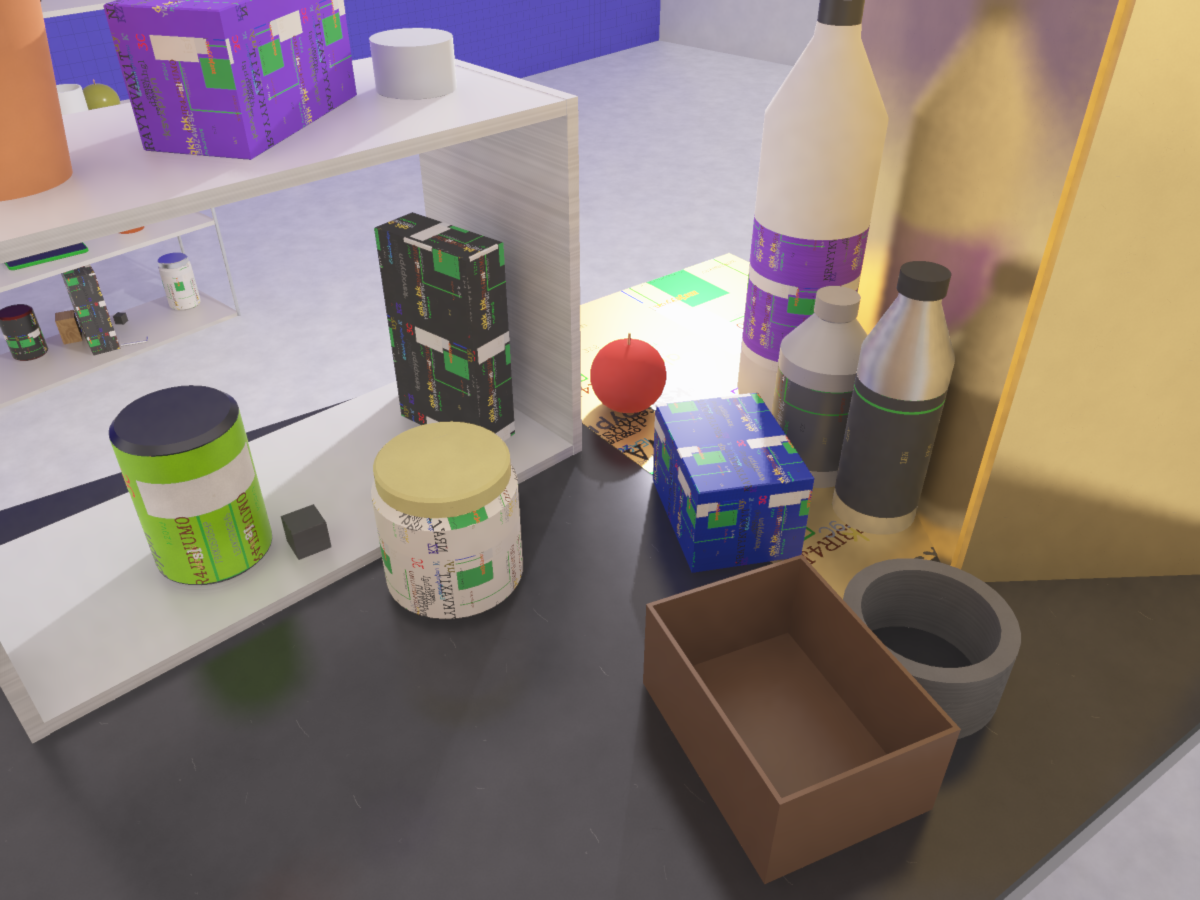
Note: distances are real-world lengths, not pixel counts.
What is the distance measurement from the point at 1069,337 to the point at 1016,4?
184 mm

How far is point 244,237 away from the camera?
2.717 m

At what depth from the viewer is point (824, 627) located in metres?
0.534

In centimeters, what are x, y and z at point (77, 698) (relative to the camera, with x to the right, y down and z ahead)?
(-29.4, 14.0, 52.6)

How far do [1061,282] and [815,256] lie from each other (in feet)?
0.742

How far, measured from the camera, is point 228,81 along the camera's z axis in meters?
0.461

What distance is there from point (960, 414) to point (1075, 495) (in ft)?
0.275

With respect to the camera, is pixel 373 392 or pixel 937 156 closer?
pixel 937 156

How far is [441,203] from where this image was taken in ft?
2.389

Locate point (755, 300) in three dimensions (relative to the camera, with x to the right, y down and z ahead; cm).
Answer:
(12.4, -11.9, 74.3)

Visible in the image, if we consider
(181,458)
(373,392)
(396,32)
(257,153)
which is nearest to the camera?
(257,153)

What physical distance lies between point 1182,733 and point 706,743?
27.3 cm

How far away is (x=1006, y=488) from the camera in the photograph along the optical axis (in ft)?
1.874

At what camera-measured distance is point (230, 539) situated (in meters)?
0.586

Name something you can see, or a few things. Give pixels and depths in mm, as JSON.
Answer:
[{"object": "bin", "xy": [793, 714], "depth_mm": 526}, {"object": "cap", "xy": [413, 63], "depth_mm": 563}]

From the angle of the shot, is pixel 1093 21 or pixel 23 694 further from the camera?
pixel 23 694

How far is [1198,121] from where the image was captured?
0.445 m

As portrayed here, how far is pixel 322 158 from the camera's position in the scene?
486 mm
